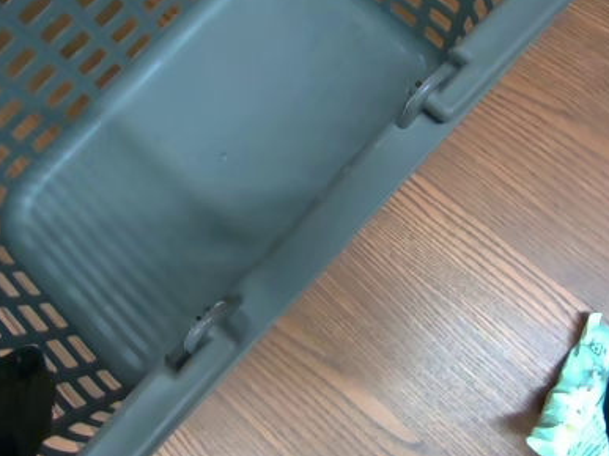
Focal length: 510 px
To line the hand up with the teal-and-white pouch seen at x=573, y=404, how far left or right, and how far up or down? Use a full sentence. Before approaching the teal-and-white pouch seen at x=573, y=404, the arm must first move 190 mm to the right and 217 mm down.
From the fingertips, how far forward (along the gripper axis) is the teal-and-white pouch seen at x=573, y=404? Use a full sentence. Depth-wise, along the approach, the teal-and-white pouch seen at x=573, y=404 lies in front of the fingers by 187 mm.
